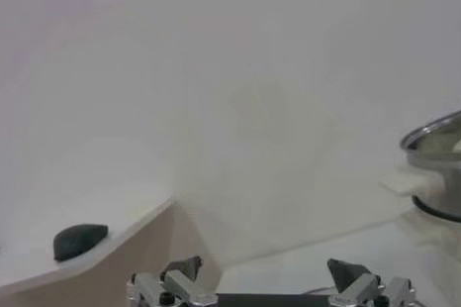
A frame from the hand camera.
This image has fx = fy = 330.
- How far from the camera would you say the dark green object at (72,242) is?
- 51.8 centimeters.
